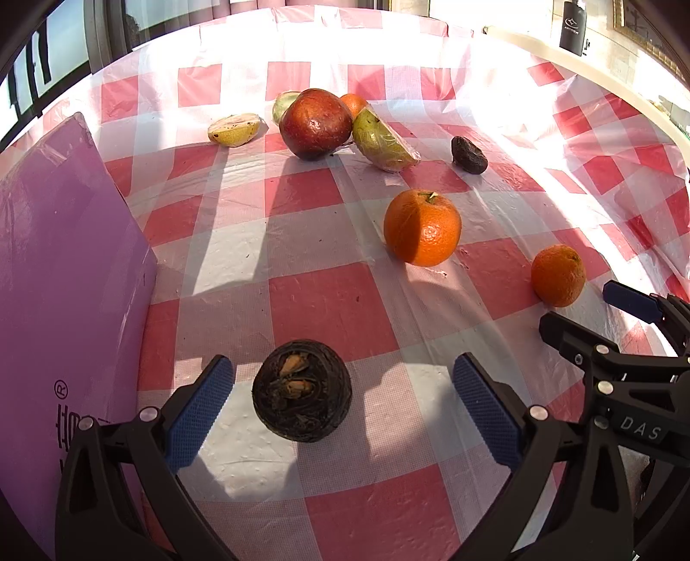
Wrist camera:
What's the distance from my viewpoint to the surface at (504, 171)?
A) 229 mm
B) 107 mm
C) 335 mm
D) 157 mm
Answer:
A
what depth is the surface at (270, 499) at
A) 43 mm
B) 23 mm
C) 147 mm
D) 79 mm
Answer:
D
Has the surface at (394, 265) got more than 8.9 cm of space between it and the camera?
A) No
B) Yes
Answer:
B
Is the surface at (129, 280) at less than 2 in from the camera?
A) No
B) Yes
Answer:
A
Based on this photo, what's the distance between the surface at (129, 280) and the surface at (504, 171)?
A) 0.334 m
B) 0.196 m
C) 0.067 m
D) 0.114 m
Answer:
A
